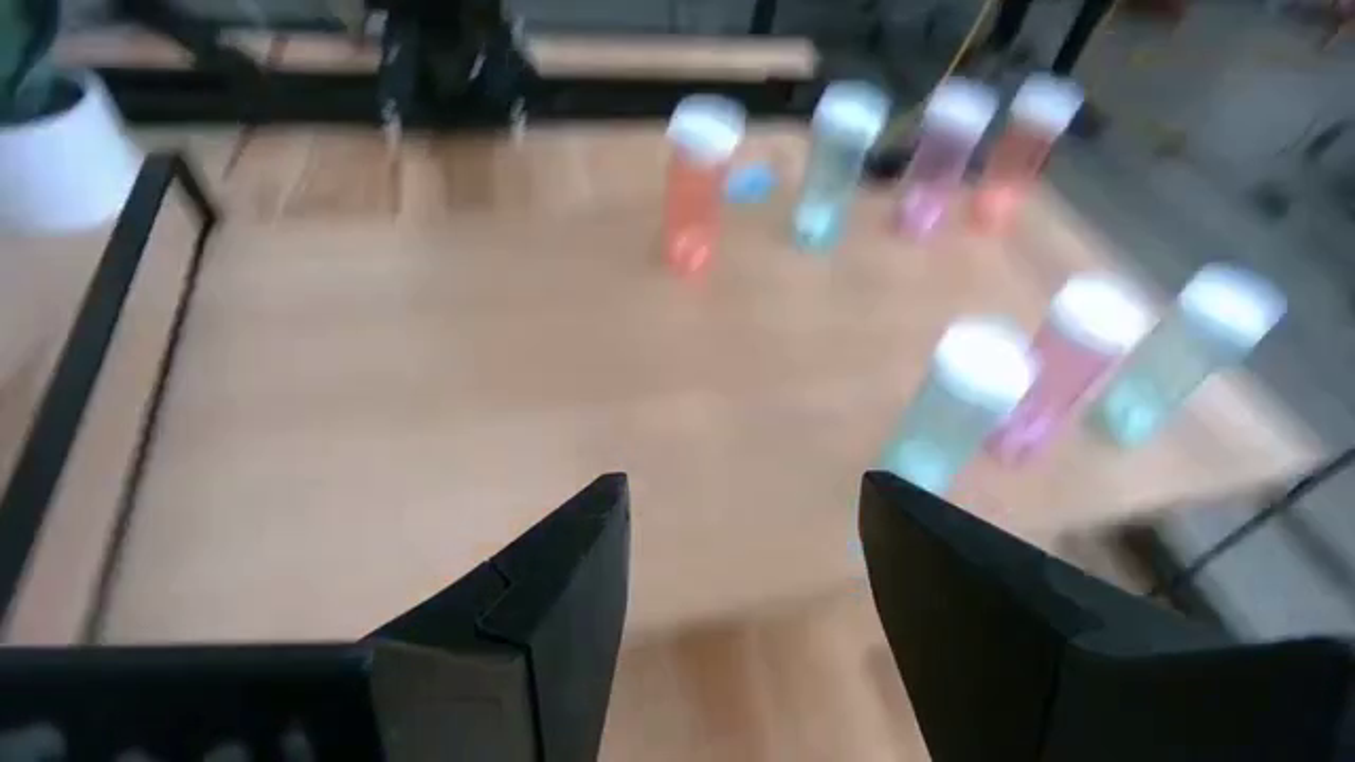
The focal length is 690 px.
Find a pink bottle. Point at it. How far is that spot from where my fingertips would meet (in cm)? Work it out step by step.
Where the fingertips would meet: at (758, 495), depth: about 10.9 cm
Pink bottle: at (962, 106), depth: about 29.3 cm
Ahead = object depth - fingertip depth = 29.3 - 10.9 = 18.4 cm
Right of the fingertips: about 10.6 cm
Down from the fingertips: about -13.6 cm
Total distance = sqrt(ahead^2 + right^2 + down^2) = sqrt(18.4^2 + 10.6^2 + (-13.6)^2) = 25.2 cm
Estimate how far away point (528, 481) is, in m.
0.213
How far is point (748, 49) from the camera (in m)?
0.777
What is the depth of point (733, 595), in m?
0.196
